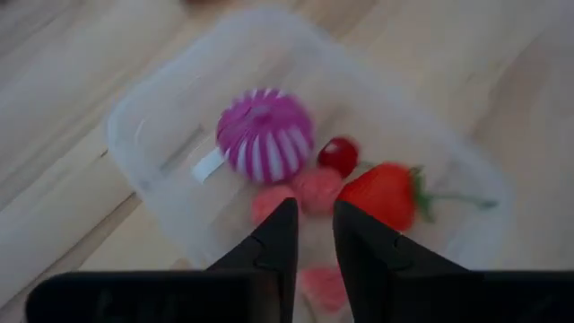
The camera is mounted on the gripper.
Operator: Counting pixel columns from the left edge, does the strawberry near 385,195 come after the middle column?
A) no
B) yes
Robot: B
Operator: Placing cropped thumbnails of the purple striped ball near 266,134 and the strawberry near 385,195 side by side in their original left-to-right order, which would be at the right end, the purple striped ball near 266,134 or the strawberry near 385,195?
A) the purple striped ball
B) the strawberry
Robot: B
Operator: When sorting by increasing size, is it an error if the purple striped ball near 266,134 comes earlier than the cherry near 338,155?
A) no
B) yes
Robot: B
